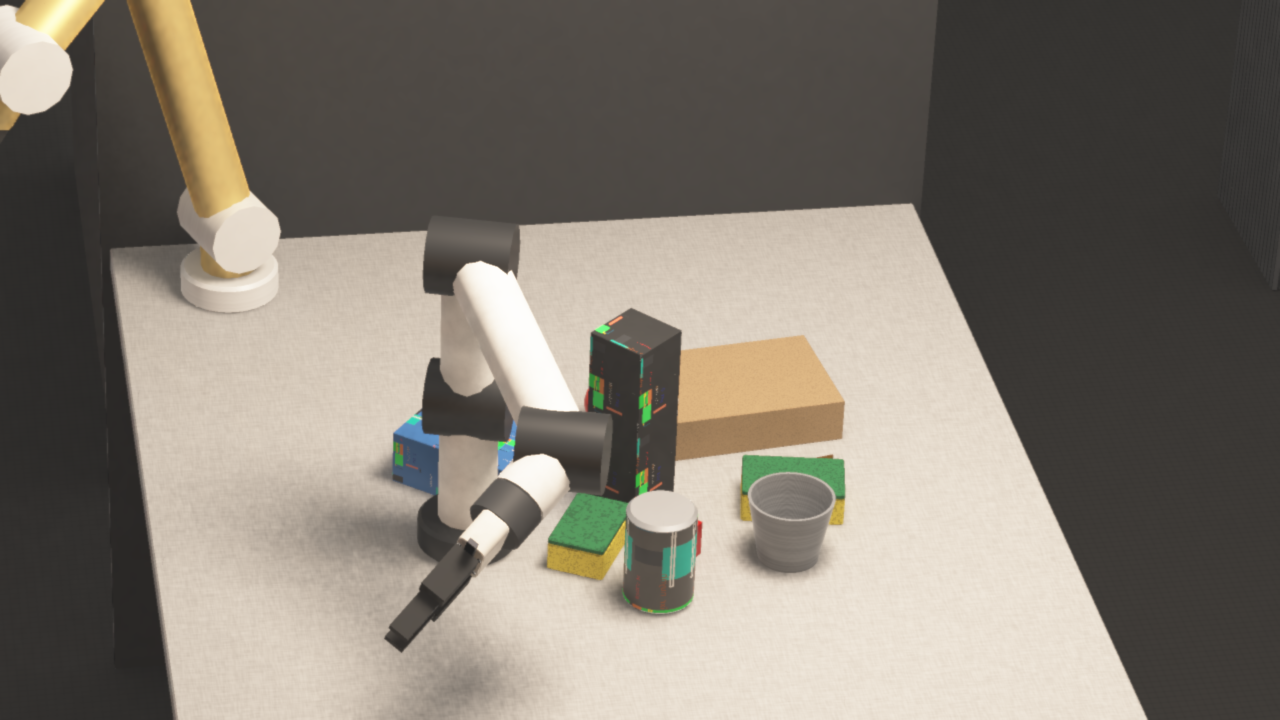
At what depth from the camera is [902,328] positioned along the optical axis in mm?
4947

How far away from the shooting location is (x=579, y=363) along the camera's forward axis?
15.935ft

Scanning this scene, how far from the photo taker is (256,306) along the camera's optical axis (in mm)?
4924

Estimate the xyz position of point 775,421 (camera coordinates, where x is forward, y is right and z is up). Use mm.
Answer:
(4704, 148, -67)

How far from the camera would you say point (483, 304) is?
4295 millimetres

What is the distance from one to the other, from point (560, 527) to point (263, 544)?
314 mm

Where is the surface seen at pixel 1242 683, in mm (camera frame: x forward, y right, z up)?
(5414, 756, -406)

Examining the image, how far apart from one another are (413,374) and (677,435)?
33.6 centimetres

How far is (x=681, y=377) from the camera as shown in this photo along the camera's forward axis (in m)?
4.745

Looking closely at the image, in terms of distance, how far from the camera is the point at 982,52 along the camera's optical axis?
268.95 inches

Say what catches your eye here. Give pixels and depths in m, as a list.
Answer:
- cup (790,519): 4.472 m

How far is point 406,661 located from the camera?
4.362 metres

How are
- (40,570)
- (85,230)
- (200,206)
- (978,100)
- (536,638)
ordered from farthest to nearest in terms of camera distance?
(978,100) > (85,230) > (40,570) > (200,206) > (536,638)

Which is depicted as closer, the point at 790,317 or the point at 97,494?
the point at 790,317

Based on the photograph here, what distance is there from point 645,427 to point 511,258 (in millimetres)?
298

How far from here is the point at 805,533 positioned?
4.485 m

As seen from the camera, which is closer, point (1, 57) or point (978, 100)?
point (1, 57)

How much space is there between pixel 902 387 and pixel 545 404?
733mm
